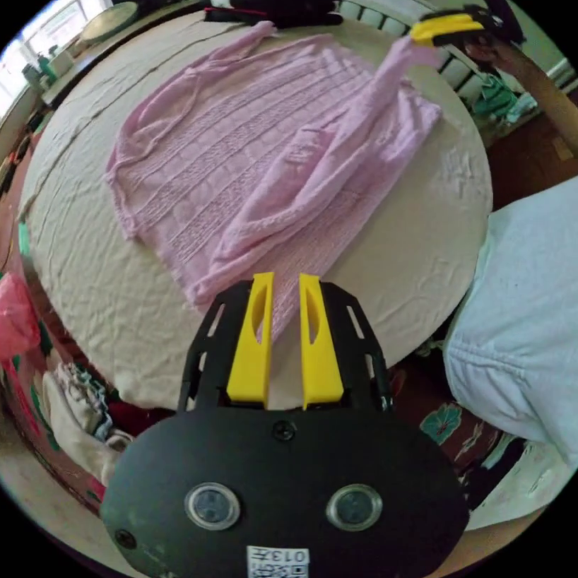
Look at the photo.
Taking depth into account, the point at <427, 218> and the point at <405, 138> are 13.6 cm apart.
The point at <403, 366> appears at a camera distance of 32.3 cm.
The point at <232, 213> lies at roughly 21.0 cm from the camera.
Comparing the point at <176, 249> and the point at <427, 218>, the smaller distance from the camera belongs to the point at <176, 249>.
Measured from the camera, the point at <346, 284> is 22.5 cm away.
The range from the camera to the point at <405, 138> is 22.5 cm.
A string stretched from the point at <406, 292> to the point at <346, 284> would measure 8.8 cm.
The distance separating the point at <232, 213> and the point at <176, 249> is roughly 7.8 cm.
